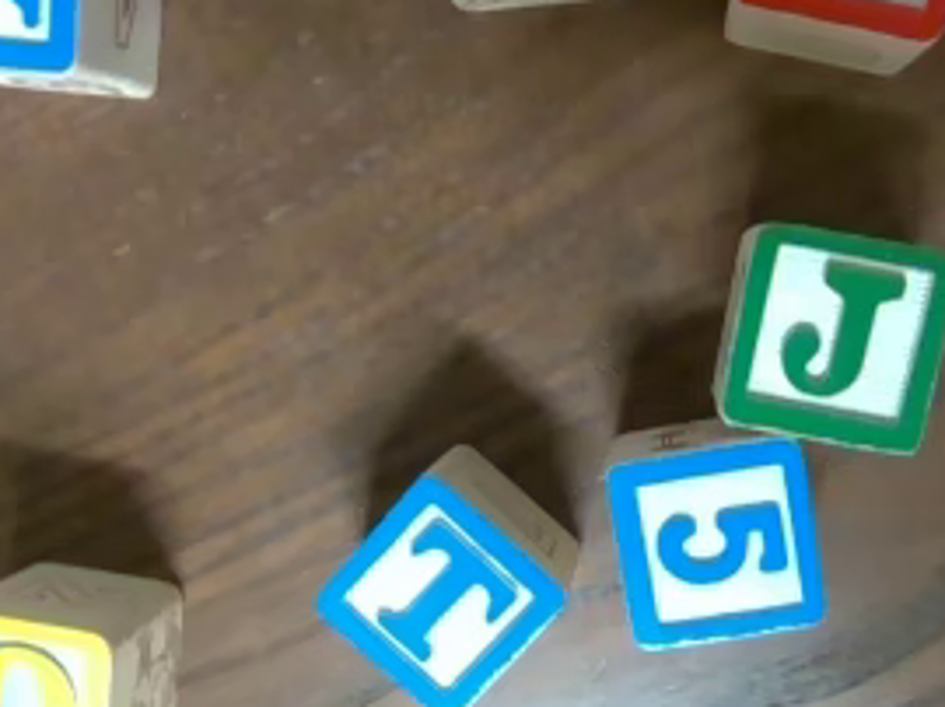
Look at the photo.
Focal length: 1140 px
To crop the green cube @ (838, 323) out of the photo while keeping the yellow cube @ (61, 645), which edge should you trim from: top or bottom?
Answer:
top
If the picture loses rows of pixels from its top, does the yellow cube @ (61, 645) outlast the green cube @ (838, 323)?
Answer:
yes
If a box is put right beside the green cube @ (838, 323) on its left-hand side in the picture, is it horizontally closer to the yellow cube @ (61, 645) than the green cube @ (838, 323) is?
Answer:
yes
Which side of the yellow cube @ (61, 645), right or left from the camera's view, is nearer to the green cube @ (838, 323) for a hand to reach in?
Answer:
right
